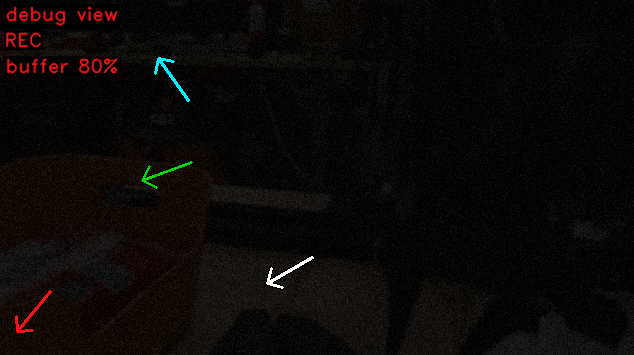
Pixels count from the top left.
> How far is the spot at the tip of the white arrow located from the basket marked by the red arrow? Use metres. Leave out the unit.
0.35
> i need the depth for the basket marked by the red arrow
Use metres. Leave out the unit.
0.38
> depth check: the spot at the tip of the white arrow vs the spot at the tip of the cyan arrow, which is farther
spot at the tip of the cyan arrow
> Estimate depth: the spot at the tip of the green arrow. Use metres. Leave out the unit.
0.64
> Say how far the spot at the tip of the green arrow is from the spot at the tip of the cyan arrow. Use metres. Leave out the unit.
2.80
